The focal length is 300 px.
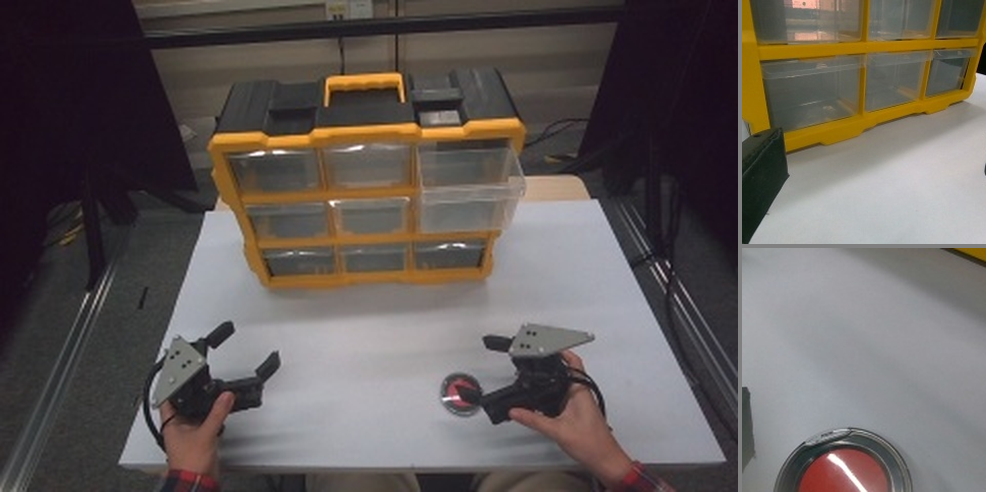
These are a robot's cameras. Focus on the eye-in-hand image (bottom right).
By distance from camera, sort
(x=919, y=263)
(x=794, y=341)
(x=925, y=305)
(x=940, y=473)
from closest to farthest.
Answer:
(x=940, y=473), (x=794, y=341), (x=925, y=305), (x=919, y=263)

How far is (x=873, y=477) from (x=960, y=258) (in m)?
0.230

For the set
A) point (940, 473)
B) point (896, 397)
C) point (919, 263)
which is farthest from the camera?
point (919, 263)

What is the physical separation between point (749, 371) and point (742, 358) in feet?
0.048

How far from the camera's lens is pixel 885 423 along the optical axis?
0.524 ft

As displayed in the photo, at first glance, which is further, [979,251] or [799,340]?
[979,251]

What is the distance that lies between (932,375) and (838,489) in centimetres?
8.8

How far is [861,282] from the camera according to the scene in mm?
263

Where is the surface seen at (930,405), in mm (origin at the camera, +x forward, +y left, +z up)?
(166, -37, -20)

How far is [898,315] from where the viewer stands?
225 mm

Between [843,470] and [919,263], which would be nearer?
[843,470]

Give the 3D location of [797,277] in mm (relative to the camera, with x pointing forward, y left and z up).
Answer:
(276, 62, 86)

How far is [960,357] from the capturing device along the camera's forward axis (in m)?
0.190

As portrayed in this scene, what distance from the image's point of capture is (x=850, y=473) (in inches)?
5.40

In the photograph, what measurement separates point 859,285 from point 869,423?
14.2 cm

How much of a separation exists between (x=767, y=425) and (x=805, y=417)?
0.85 inches

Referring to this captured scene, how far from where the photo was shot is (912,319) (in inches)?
8.68

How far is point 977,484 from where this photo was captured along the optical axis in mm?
132

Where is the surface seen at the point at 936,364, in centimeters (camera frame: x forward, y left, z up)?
(18.7, -4.5, 0.3)

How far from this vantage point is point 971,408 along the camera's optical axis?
0.533 ft

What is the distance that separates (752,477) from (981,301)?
0.200m

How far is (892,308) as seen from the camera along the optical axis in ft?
0.762
